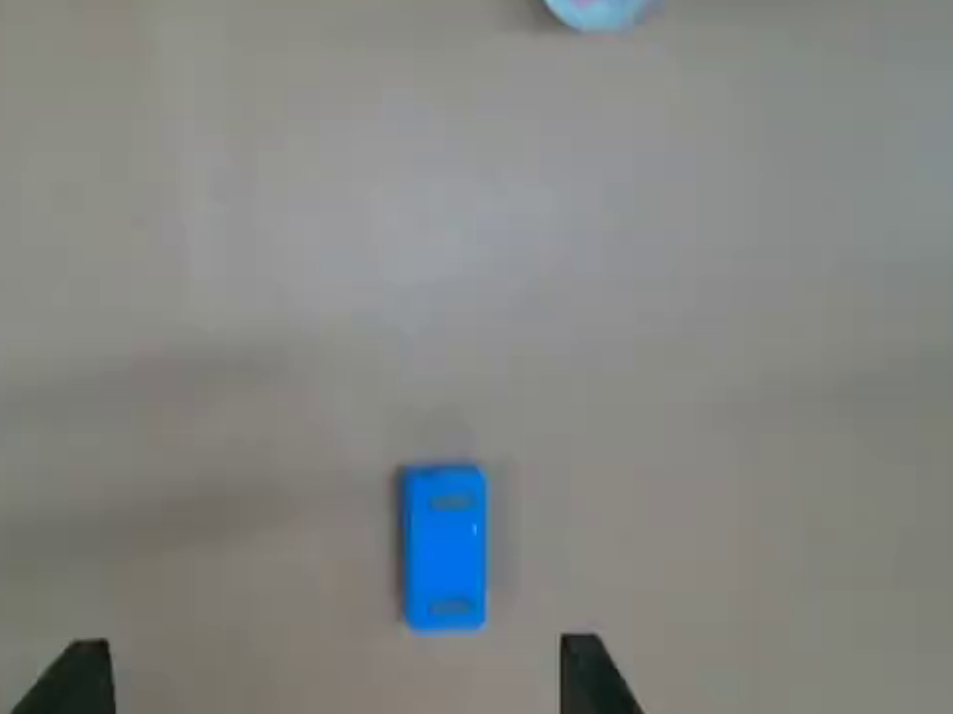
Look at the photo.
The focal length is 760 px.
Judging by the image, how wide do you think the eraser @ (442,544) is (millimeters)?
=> 59 mm
